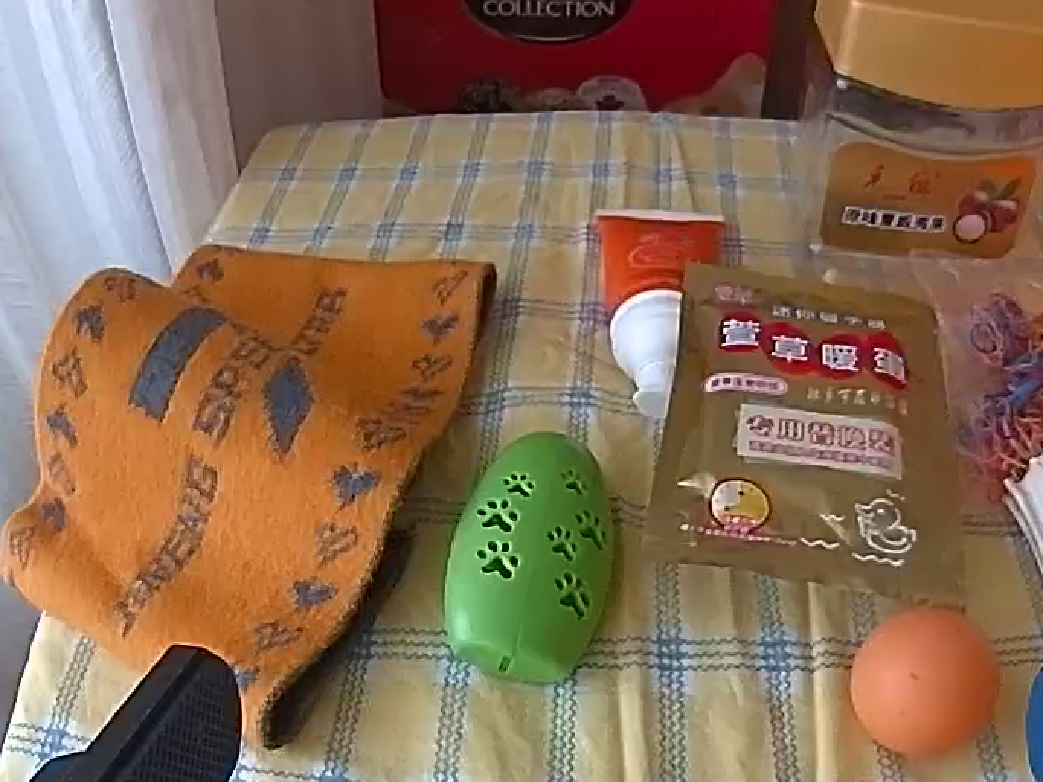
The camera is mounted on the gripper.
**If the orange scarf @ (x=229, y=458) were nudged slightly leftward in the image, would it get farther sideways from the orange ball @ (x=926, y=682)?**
yes

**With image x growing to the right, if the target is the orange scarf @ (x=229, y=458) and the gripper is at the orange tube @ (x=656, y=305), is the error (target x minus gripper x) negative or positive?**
negative

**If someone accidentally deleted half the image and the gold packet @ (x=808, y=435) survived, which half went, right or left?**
left

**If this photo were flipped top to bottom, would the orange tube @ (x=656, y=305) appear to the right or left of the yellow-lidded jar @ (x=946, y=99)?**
left

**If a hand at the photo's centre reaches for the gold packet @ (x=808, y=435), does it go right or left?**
right

